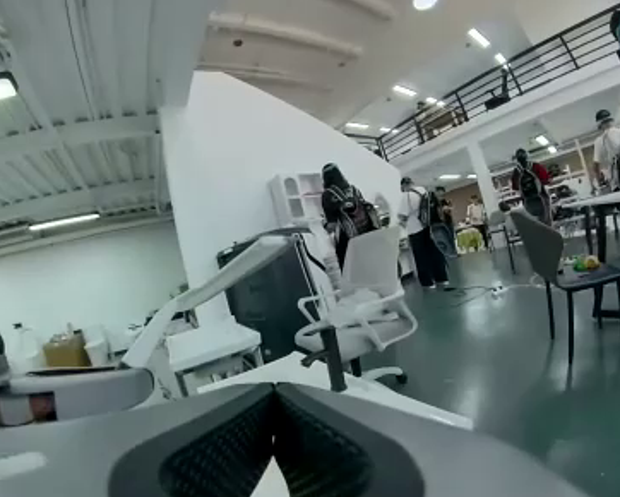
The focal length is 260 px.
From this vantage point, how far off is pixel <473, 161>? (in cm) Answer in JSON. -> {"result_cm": 467.0}
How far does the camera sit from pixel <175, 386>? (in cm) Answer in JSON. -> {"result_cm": 180.0}
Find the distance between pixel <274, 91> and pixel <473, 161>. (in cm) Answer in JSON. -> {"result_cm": 523.0}
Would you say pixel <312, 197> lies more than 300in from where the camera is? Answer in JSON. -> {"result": false}
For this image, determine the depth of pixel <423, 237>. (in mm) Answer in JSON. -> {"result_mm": 3259}
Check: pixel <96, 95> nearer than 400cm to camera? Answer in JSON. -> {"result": true}
